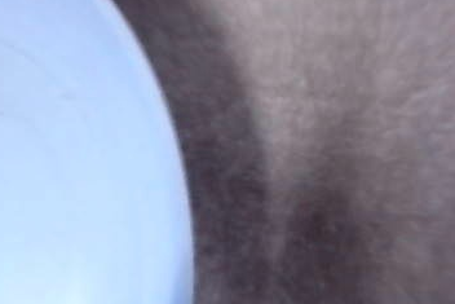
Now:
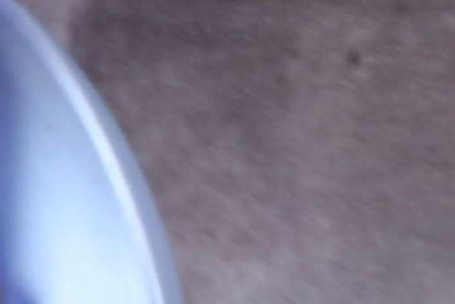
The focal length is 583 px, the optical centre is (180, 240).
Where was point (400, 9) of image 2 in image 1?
out of view
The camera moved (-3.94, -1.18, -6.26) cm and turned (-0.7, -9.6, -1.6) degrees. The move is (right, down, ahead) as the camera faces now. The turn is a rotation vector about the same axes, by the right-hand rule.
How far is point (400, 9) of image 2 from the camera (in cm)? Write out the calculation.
Same point in image 1: out of view, so can't triangulate
Depth by eye ~ 20.6 cm
